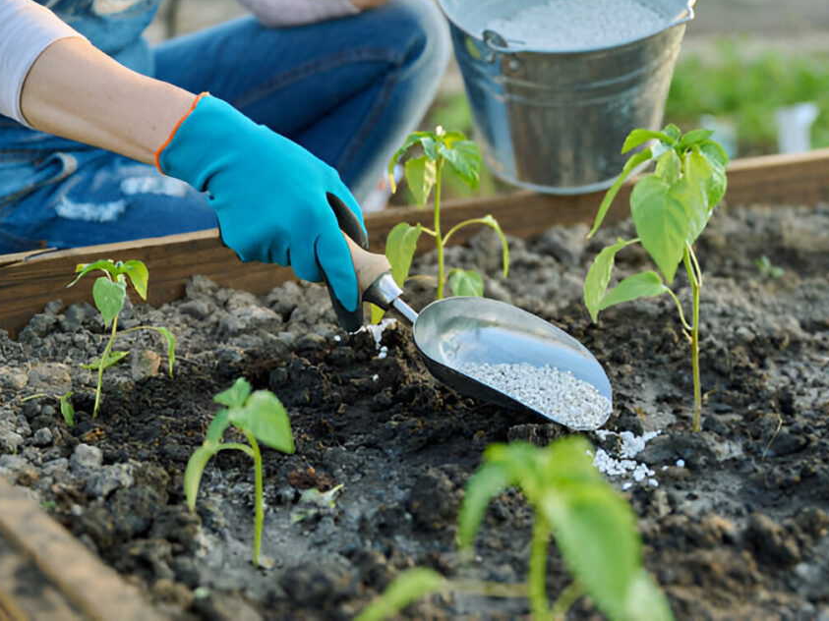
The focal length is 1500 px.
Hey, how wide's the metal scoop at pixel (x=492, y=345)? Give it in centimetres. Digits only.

8.1

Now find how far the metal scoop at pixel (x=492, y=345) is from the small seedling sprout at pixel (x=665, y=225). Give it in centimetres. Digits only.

25.4

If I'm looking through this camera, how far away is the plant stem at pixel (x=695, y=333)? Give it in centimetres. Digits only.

115.7

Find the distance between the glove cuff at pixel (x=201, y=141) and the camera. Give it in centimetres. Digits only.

118.3

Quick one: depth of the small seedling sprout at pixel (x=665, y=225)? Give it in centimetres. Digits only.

103.4

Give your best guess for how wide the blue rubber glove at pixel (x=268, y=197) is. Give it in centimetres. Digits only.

9.7

